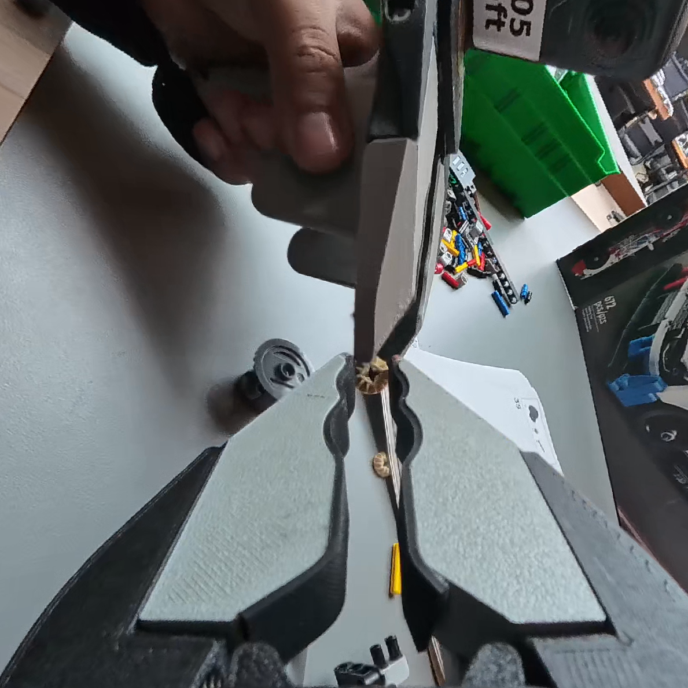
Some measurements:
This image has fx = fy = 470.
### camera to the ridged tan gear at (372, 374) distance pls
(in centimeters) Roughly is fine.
Looks like 15 cm.

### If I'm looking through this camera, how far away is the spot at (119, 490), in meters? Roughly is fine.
Its depth is about 0.15 m.

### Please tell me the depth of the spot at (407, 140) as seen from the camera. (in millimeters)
The spot at (407, 140) sits about 141 mm away.

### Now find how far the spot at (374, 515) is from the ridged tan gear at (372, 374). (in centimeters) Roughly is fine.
I get 10 cm.

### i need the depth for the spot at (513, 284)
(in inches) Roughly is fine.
18 in or so.

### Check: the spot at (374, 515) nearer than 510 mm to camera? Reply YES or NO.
YES

